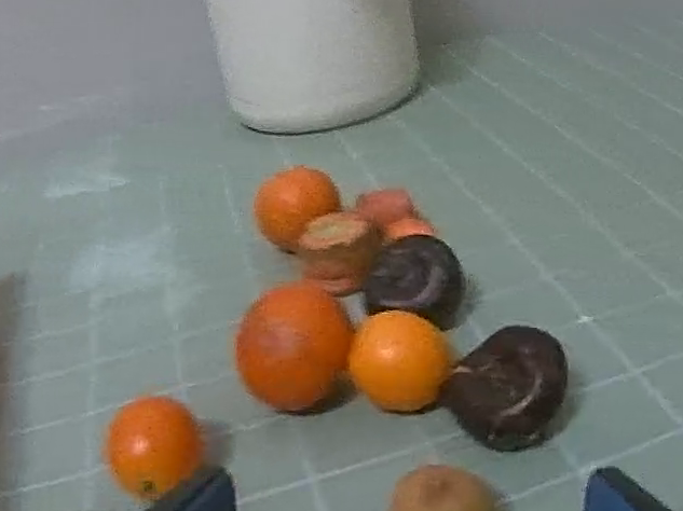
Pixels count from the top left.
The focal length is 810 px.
- Which direction, right or left, is a sideways-moving arm going if it passes over the dark round fruit at (x=419, y=277) before the large orange at (x=292, y=341)?
- left
- Which of the dark round fruit at (x=419, y=277) or the large orange at (x=292, y=341) could be slid left, as the camera sees it, without getting any closer to the other?
- the large orange
